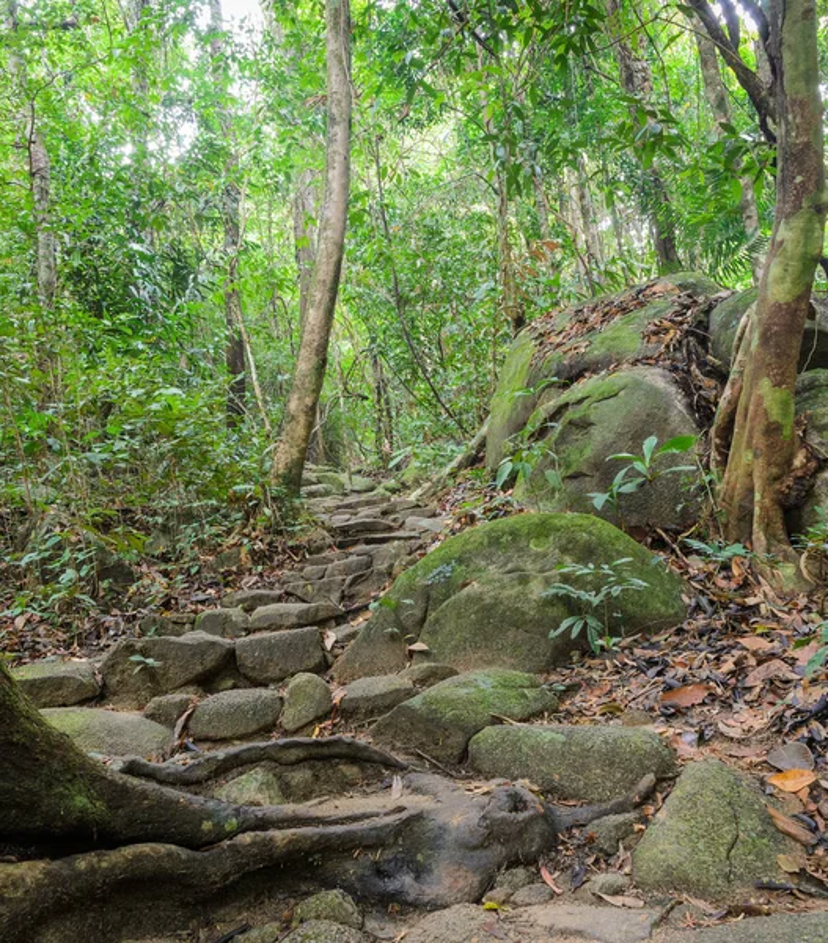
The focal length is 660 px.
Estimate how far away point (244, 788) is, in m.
2.61
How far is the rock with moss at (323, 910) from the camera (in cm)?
202.9
